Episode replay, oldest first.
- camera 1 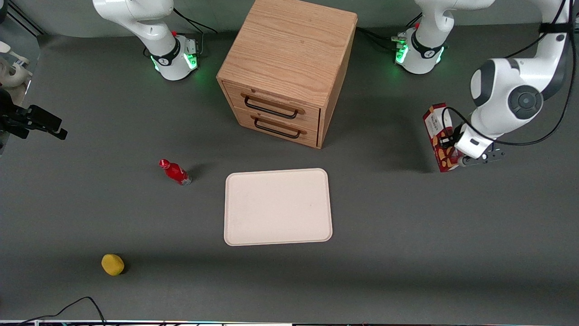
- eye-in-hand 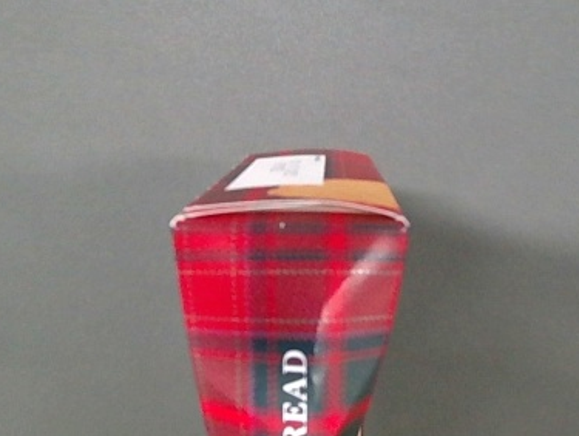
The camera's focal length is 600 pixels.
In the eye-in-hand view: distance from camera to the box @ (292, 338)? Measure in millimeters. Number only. 96
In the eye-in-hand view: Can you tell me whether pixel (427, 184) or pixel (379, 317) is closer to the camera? pixel (379, 317)
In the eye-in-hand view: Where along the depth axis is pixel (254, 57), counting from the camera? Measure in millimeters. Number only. 284
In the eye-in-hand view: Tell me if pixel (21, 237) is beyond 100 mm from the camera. Yes.
